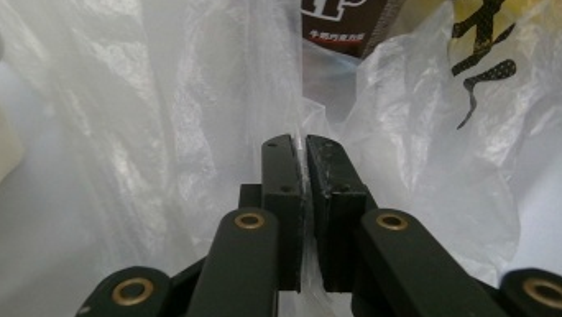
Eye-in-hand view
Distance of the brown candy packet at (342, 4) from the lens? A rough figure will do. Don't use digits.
one hundred forty-two millimetres
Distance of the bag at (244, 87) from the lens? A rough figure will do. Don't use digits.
one hundred twenty-nine millimetres
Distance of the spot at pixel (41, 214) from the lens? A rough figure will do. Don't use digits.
one hundred two millimetres
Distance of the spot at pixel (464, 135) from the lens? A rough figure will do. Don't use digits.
one hundred thirty-three millimetres
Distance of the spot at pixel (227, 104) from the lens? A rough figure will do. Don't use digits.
one hundred twenty-four millimetres
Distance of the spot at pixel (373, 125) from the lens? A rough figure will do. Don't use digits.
one hundred twenty-eight millimetres
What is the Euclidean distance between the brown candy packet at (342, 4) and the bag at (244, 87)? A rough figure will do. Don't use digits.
fifty-three millimetres
